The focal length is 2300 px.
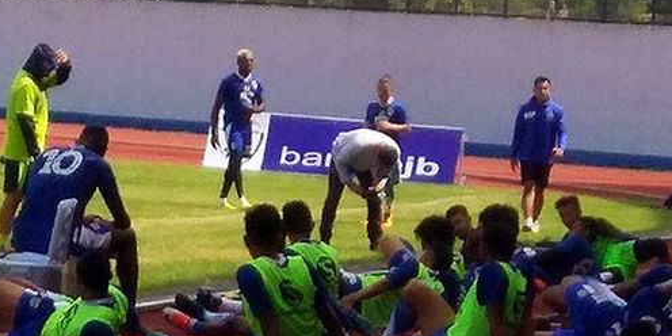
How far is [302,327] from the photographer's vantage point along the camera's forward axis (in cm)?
1202

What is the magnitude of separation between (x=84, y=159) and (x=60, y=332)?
2.32 metres

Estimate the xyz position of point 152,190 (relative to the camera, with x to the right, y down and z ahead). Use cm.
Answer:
(-225, 27, 2815)

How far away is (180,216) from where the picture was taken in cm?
2437

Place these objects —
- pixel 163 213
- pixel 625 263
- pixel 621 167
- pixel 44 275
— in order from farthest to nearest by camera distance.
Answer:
pixel 621 167
pixel 163 213
pixel 625 263
pixel 44 275

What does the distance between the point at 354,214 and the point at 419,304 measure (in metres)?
12.7

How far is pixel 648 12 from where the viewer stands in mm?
46411

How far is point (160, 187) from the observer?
94.6ft

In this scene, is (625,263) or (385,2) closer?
(625,263)

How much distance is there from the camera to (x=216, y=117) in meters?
25.9

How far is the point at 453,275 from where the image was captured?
14.1 m

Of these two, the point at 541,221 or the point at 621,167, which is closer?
the point at 541,221

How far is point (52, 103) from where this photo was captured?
49672mm

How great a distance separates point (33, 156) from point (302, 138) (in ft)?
58.3

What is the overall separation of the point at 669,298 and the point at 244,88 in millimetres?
11393

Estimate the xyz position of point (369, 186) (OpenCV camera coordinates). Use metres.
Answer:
(0.29, 0.16, 20.30)

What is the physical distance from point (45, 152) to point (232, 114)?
438 inches

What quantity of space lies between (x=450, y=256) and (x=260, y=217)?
2.79 meters

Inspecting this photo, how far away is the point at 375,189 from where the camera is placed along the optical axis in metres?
20.3

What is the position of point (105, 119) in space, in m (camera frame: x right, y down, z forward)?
(-4.94, -1.03, 49.24)

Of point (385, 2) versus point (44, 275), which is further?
point (385, 2)

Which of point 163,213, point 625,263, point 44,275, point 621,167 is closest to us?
point 44,275

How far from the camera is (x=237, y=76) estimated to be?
82.9ft
